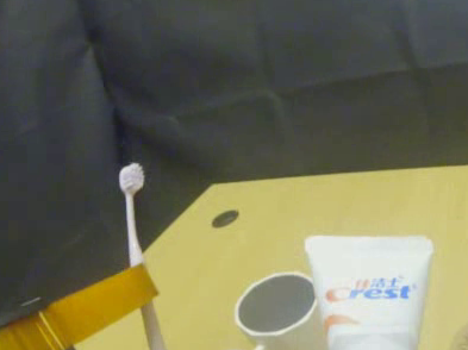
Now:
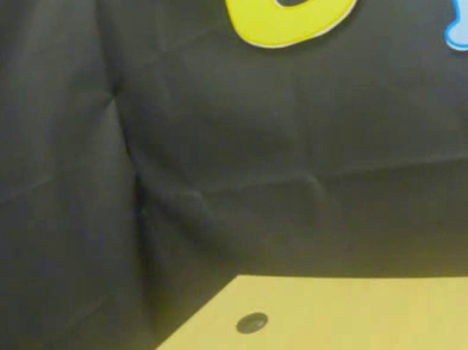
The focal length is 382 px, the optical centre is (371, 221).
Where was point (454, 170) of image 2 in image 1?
[390, 84]
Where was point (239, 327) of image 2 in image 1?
[215, 224]
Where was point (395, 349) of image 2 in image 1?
[341, 224]
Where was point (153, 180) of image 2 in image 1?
[130, 111]
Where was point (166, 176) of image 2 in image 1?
[143, 108]
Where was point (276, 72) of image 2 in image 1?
[239, 10]
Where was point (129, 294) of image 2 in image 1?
[115, 212]
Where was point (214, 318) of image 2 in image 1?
[193, 220]
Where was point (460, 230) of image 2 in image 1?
[398, 134]
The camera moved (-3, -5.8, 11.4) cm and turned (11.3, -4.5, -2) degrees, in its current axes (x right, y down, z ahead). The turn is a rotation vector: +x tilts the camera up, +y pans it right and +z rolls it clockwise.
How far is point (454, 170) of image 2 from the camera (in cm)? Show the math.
In image 1: (390, 84)
Lens distortion: too large to triangulate
Depth by eye ≈ 55.2 cm
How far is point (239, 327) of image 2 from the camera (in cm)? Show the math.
In image 1: (215, 224)
Lens distortion: too large to triangulate
Depth by eye ≈ 50.2 cm
